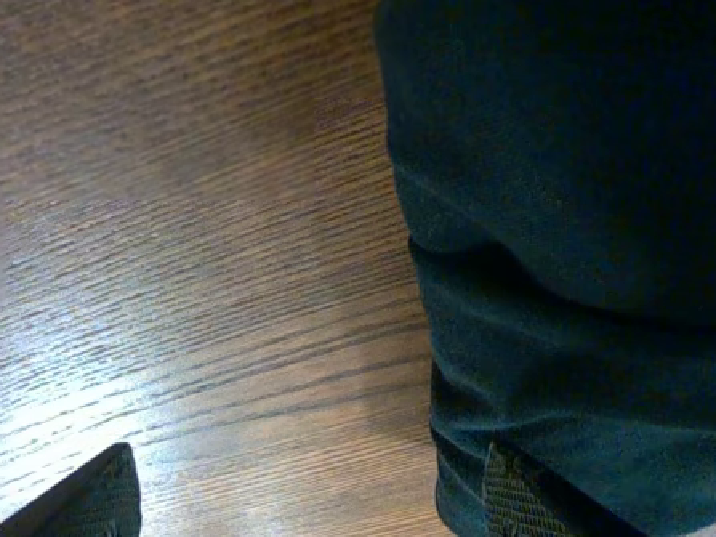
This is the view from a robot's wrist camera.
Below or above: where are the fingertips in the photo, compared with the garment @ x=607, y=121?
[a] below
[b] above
[a] below
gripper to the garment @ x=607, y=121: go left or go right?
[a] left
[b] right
[b] right
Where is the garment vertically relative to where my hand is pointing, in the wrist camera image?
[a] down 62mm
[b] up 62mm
[b] up 62mm
